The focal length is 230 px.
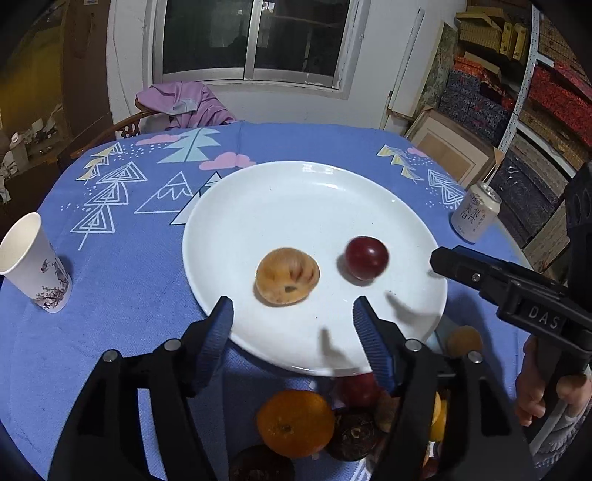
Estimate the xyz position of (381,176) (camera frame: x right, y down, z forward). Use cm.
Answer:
(15.7, -11.9, 36.9)

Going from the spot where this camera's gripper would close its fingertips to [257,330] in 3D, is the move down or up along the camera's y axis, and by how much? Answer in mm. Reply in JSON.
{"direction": "down", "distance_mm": 27}

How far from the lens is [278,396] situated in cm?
11.3

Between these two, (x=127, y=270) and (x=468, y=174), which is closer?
(x=127, y=270)

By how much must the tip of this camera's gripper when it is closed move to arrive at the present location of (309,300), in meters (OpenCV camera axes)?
(0.014, 0.013, 0.056)

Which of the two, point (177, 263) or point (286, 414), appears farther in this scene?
point (177, 263)

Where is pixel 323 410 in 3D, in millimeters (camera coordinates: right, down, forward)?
(18, 95, 104)

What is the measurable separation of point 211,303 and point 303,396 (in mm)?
84

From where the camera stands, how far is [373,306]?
0.620 feet

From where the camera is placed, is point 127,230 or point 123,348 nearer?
point 123,348

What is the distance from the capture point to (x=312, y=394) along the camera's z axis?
113mm

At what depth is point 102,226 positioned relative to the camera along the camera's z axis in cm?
20.9

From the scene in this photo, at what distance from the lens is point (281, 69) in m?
1.04

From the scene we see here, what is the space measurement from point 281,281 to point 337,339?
0.07 metres

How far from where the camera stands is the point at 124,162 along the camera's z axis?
0.994 feet

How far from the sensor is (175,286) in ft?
0.60

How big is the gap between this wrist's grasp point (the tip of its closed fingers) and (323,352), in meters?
0.05

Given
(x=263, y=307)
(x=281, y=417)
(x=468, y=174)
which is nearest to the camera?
(x=281, y=417)

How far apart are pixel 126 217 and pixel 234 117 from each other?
2.294 feet

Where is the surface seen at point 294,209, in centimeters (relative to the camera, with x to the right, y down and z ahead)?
(0.2, -4.0, 26.3)

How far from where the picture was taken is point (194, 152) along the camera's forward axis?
1.096 ft

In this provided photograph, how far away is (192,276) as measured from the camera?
0.15m

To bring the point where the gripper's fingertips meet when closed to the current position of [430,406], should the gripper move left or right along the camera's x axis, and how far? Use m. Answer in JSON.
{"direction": "right", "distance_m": 0.039}

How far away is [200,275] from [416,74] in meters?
1.62

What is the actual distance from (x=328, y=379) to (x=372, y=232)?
172 millimetres

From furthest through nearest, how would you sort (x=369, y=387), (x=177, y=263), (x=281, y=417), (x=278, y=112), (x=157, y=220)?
(x=278, y=112), (x=157, y=220), (x=177, y=263), (x=369, y=387), (x=281, y=417)

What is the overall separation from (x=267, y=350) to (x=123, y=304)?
140 mm
